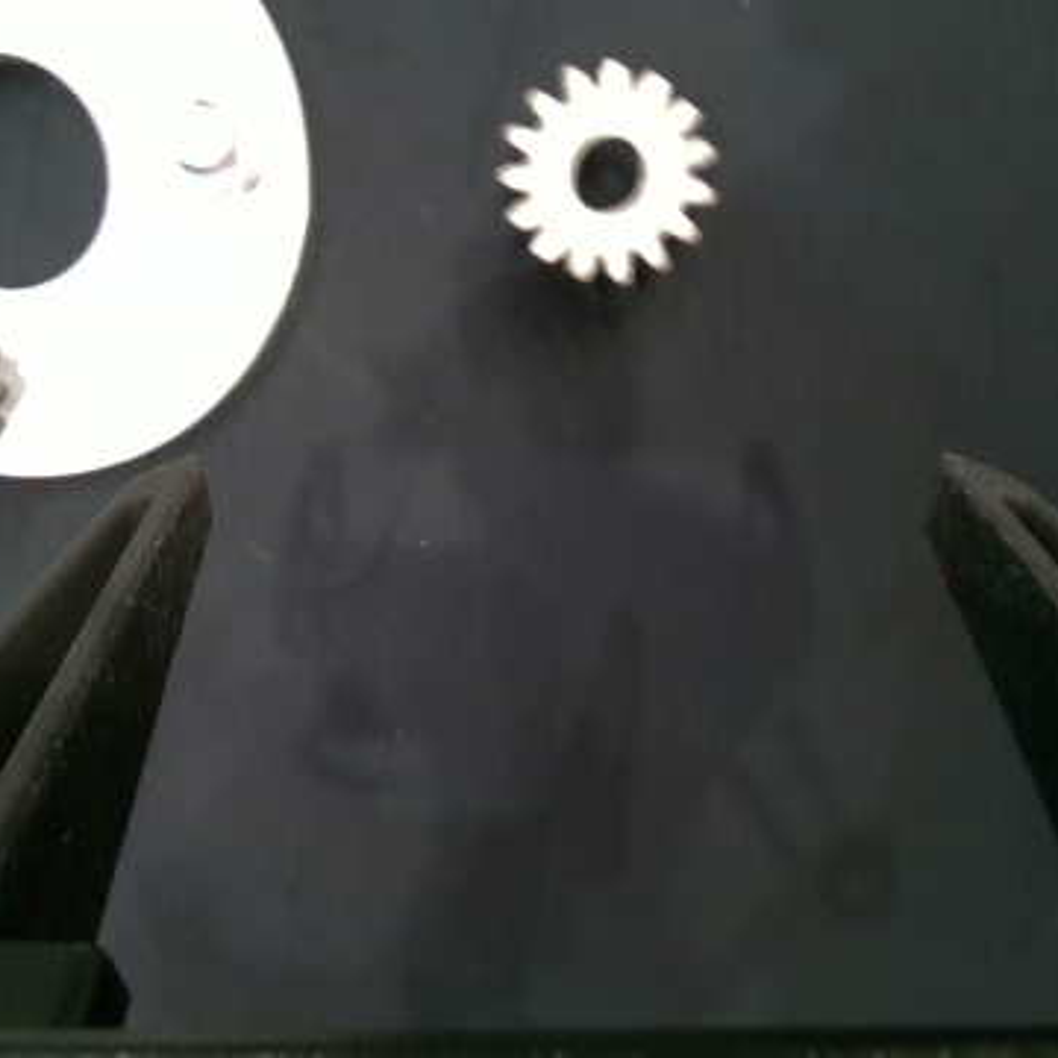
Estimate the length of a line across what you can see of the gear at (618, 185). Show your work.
Actual span ≈ 3.9 cm
Endpoints: (528, 94), (669, 236)
Apparent span = √((669 - 528)² + (236 - 94)²) = 200 px
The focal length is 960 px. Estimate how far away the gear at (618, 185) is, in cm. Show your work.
Distance = focal length × actual span / apparent span = 960 × 3.9 / 200 = 18.7 cm
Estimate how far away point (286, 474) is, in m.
0.232
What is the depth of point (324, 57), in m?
0.211
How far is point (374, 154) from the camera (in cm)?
21.5
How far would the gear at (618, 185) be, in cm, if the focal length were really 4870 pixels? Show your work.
Distance = focal length × actual span / apparent span = 4870 × 3.9 / 200 = 95.0 cm
